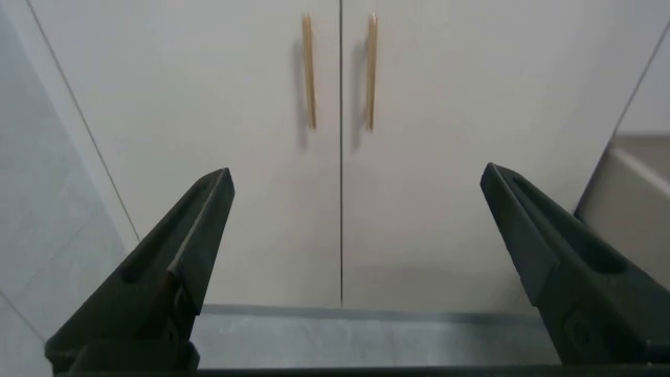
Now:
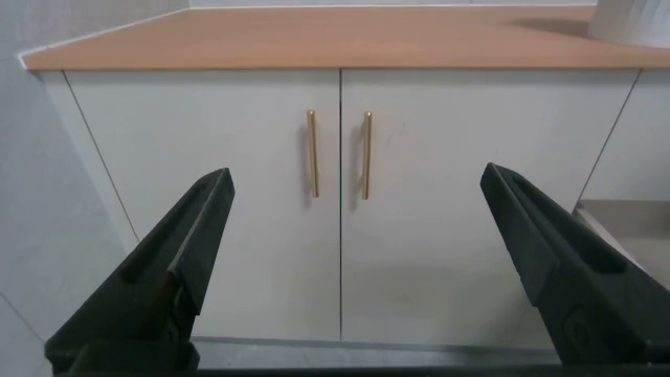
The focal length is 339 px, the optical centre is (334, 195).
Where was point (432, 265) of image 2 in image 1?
[444, 217]
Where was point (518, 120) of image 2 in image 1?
[547, 32]
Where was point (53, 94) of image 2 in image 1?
out of view
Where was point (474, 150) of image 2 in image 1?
[495, 70]
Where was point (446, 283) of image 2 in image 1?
[459, 239]
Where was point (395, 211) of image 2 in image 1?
[403, 149]
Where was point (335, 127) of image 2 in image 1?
[335, 41]
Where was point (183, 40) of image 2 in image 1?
out of view
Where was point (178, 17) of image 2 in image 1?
out of view
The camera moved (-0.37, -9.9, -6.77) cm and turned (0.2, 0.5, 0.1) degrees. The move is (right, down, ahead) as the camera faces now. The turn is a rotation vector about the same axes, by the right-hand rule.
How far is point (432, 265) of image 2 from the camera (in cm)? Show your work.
Same point in image 1: (444, 217)
Lens distortion: small
With the camera's turn undone = (444, 217) rotated by (-0.2, -0.5, -0.1) degrees = (441, 218)
Shift in y = 218 - 265 = -47 px
Pixels from centre = 218 - 195 = 23 px
Depth = (focal length * move down - pixels from centre * move ahead) / shift = (339 * (-9.9) - 23 * (-6.77)) / (-47) = (-3356.1 - (-155.71)) / (-47) = -3200.39 / (-47) = 68.1 cm
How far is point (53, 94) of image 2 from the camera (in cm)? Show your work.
Same point in image 1: out of view, so can't triangulate
Estimated depth: about 49.9 cm
